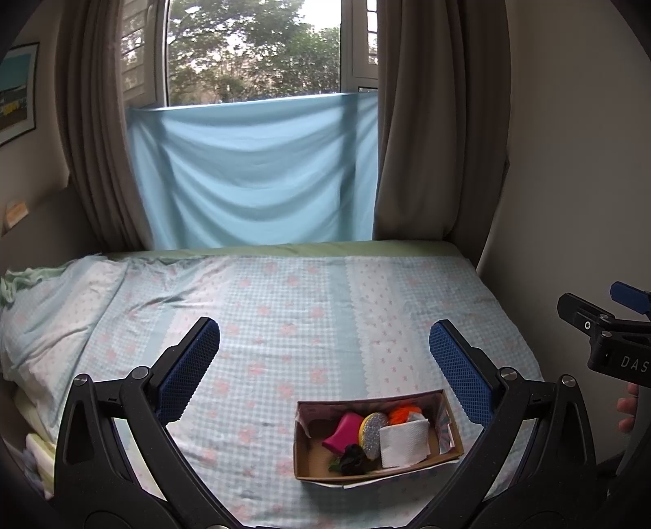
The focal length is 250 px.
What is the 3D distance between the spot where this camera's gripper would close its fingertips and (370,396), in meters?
0.52

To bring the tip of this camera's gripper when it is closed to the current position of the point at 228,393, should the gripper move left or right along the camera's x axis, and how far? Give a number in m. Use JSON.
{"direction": "left", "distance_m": 0.241}

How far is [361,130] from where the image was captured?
1.00m

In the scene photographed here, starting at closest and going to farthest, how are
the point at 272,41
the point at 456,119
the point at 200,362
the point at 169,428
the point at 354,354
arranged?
the point at 200,362
the point at 169,428
the point at 354,354
the point at 456,119
the point at 272,41

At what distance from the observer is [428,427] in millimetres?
370

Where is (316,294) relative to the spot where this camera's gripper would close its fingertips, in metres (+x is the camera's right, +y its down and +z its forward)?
(-0.030, 0.111, 0.703)

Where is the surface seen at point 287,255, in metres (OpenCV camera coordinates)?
(-0.153, 0.020, 1.012)

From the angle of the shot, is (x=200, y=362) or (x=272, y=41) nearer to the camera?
(x=200, y=362)

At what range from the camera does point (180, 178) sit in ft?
3.40

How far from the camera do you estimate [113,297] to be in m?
0.76

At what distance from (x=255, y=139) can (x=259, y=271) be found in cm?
56.9

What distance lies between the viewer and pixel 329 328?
71.1cm

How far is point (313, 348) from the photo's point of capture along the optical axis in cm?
65.0

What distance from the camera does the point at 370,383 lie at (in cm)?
55.7

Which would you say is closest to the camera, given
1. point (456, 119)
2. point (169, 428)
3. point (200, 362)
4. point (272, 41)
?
point (200, 362)

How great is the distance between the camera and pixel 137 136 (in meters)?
0.90

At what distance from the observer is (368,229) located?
4.007ft

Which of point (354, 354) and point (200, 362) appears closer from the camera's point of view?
point (200, 362)

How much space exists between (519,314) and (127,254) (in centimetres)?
181.7

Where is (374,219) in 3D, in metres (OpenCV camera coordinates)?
(0.215, -0.137, 1.086)

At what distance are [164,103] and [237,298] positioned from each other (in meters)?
1.09

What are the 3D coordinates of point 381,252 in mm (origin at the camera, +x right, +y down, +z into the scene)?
(232, 9, 1014)

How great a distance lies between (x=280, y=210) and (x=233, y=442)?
0.97 m

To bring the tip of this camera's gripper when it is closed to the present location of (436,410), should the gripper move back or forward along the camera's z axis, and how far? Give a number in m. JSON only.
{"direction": "forward", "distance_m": 0.293}

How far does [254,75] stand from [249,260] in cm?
84.6

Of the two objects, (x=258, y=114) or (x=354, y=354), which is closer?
(x=354, y=354)

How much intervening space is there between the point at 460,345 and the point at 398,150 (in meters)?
0.91
